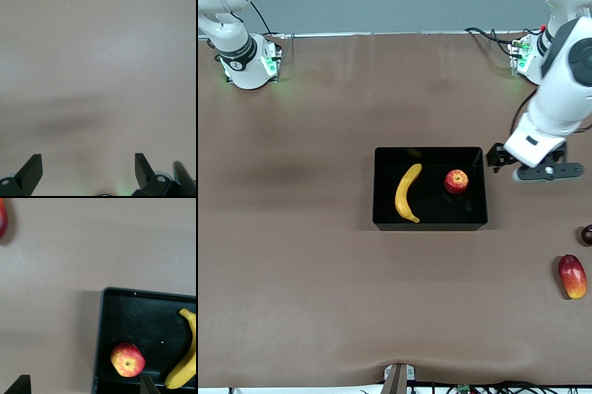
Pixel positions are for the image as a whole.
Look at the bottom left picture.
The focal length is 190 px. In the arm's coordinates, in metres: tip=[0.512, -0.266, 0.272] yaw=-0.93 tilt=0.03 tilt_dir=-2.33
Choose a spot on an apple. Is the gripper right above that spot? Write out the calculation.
Apple: at (127, 360)
Where the gripper would land: (92, 327)
Error right in the image: about 0.073 m
Error up in the image: about -0.059 m
Image right, in the arm's axes = (cos(yaw), sin(yaw)) = (cos(-0.93), sin(-0.93)) = (0.598, -0.802)
Image up, in the arm's axes = (-sin(yaw), cos(yaw)) = (0.802, 0.598)
Move = error right * image right + error up * image up = 0.073 * (0.598, -0.802) + (-0.059) * (0.802, 0.598) = (-0.004, -0.094) m
Goal = tip + move = (0.512, -0.266) + (-0.004, -0.094) = (0.508, -0.360) m
Distance to move = sqrt((-0.004)^2 + (-0.094)^2) = 0.094 m
Lined up (within 0.02 m)? 0.094 >= 0.02, so no
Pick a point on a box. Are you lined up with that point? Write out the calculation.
Box: at (105, 390)
Where the gripper would land: (92, 327)
Error right in the image: about 0.028 m
Error up in the image: about -0.142 m
Image right, in the arm's axes = (cos(yaw), sin(yaw)) = (cos(-0.93), sin(-0.93)) = (0.598, -0.802)
Image up, in the arm's axes = (-sin(yaw), cos(yaw)) = (0.802, 0.598)
Move = error right * image right + error up * image up = 0.028 * (0.598, -0.802) + (-0.142) * (0.802, 0.598) = (-0.097, -0.107) m
Goal = tip + move = (0.512, -0.266) + (-0.097, -0.107) = (0.415, -0.373) m
Distance to move = sqrt((-0.097)^2 + (-0.107)^2) = 0.144 m
Lined up (within 0.02 m)? 0.144 >= 0.02, so no
